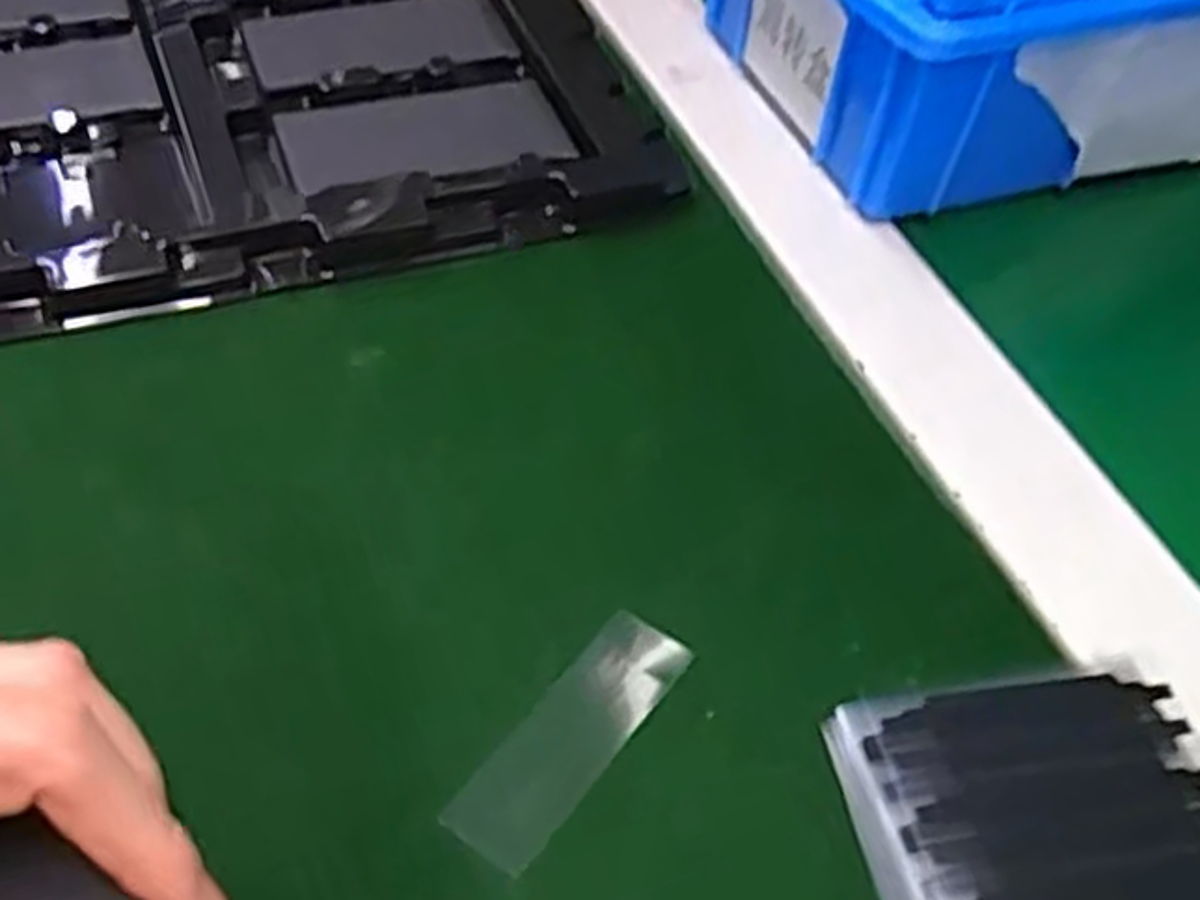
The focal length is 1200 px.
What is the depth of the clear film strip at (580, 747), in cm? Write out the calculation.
Edges: (662, 632), (472, 856)
Physical size: about 6.4 cm
Apparent size = sqrt((662 - 472)^2 + (856 - 632)^2) = 294 px
Depth = focal length * physical size / apparent size = 1200 * 6.4 / 294 = 26.1 cm
